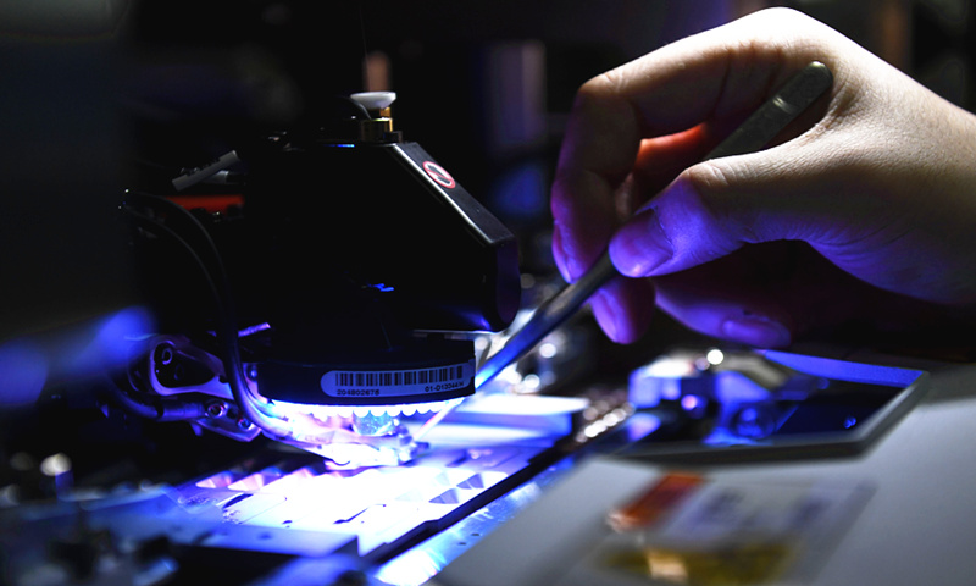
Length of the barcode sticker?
~42 mm
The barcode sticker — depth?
~347 mm
